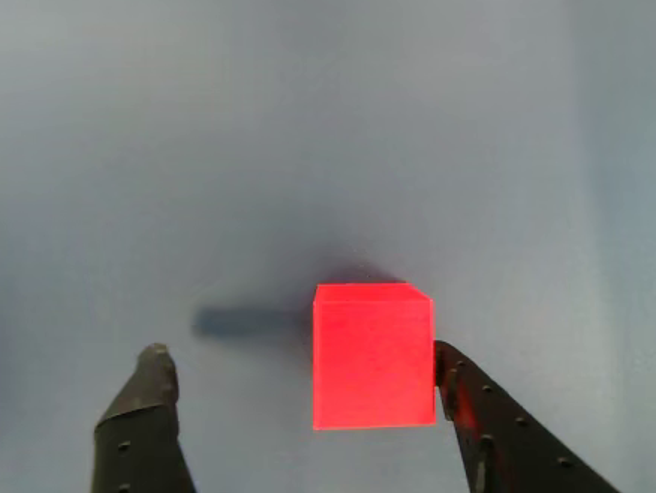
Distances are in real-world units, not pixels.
- est. distance pixel x=574, y=370 to pixel x=646, y=286: 46 millimeters
- measured distance pixel x=187, y=352 to pixel x=219, y=218: 52 millimeters
- pixel x=219, y=218 depth from viewpoint: 148 millimeters
- pixel x=274, y=354 → pixel x=210, y=366 length: 24 millimeters
- camera depth of pixel x=574, y=370: 146 millimeters
- range to pixel x=274, y=354: 150 millimeters
- depth to pixel x=187, y=352: 150 millimeters
- estimated depth of pixel x=447, y=259: 145 millimeters
